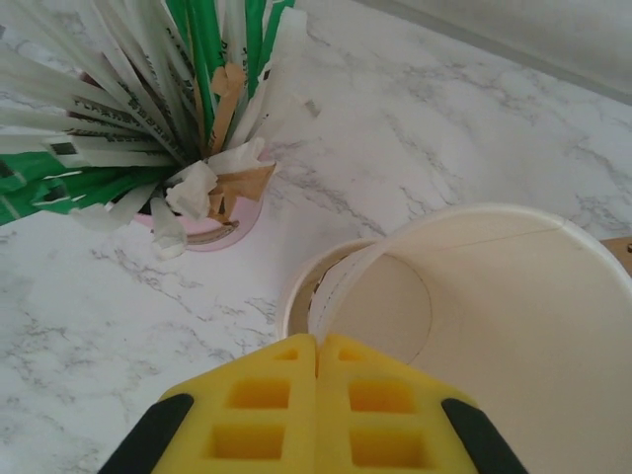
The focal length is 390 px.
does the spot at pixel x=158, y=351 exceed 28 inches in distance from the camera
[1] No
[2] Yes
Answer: [1]
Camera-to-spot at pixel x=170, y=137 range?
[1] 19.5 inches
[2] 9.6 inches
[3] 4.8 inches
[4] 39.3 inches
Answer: [2]
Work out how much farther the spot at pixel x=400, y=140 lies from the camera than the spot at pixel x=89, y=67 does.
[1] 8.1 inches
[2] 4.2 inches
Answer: [1]
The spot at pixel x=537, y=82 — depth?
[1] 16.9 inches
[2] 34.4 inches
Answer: [1]
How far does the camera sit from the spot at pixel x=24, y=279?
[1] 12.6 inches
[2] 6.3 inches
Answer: [1]
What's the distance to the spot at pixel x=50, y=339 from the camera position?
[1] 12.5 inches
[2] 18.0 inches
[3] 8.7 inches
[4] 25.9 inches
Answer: [1]
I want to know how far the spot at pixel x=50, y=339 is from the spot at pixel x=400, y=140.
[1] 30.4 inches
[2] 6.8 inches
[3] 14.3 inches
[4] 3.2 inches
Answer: [3]
